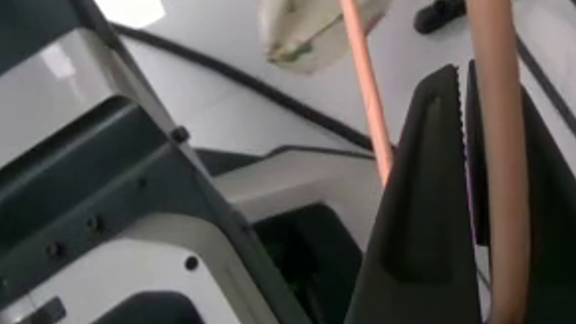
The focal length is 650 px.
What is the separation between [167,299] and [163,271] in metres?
0.01

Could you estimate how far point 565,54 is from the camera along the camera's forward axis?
1.08 meters

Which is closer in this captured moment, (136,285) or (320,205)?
(136,285)

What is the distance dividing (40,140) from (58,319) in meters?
0.10

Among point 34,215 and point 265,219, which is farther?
point 265,219

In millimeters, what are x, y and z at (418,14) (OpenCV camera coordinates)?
(235, -266, 1127)

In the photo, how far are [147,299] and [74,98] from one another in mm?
118

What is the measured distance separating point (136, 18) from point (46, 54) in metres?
0.85

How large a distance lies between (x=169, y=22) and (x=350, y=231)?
23.15 inches

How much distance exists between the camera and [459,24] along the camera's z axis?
3.704 ft

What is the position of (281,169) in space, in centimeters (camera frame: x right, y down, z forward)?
(-0.6, 0.9, 85.8)

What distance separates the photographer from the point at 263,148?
110.7 centimetres

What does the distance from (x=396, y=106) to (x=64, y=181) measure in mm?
793

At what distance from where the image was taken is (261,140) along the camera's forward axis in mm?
1111

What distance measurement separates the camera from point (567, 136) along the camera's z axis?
104.0cm

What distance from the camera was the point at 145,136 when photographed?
390mm

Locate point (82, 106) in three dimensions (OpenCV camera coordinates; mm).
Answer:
(-111, -32, 380)

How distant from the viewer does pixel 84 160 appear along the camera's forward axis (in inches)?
15.33

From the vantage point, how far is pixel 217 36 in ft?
3.86

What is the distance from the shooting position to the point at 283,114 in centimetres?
111.7

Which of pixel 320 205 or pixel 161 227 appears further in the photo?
pixel 320 205
